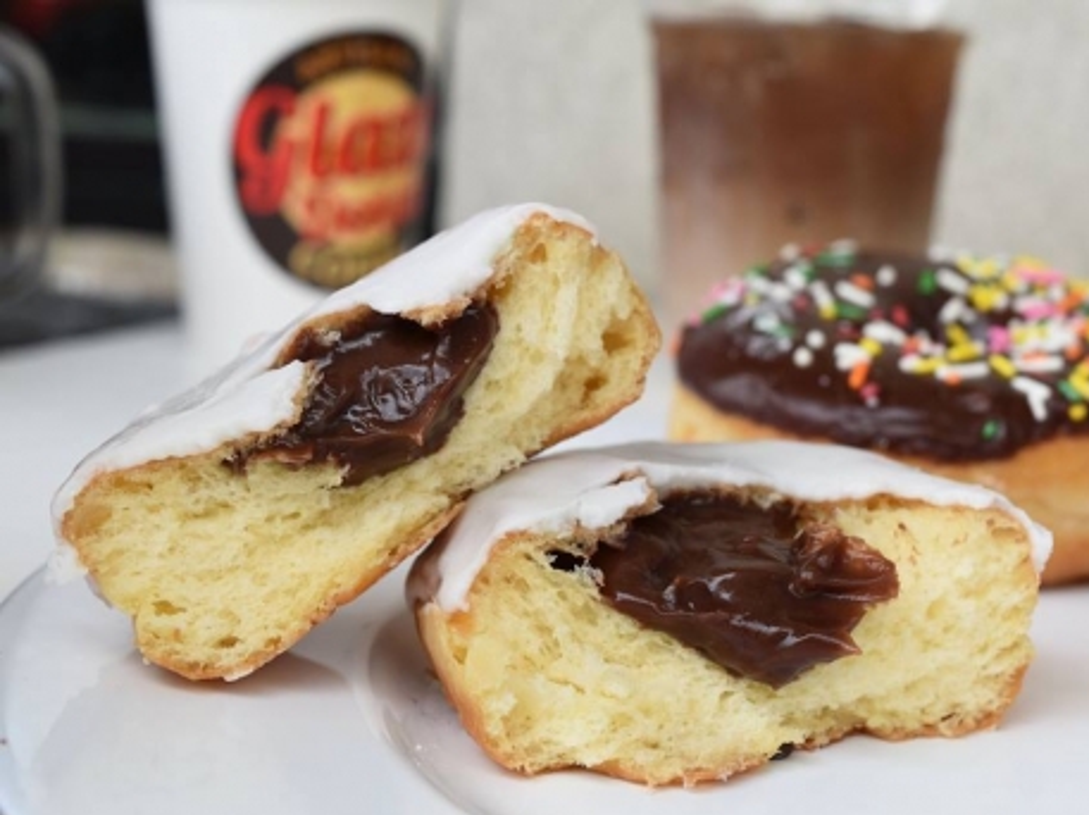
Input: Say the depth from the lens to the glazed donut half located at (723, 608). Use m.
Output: It's 0.329 m away.
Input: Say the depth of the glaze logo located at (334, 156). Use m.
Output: It's 0.491 m away.
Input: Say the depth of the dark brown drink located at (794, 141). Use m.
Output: It's 0.552 m away.
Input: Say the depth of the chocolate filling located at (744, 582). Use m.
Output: It's 0.329 m away.
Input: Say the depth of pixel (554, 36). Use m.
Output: It's 0.672 m away.
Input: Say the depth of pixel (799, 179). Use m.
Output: It's 0.558 m away.
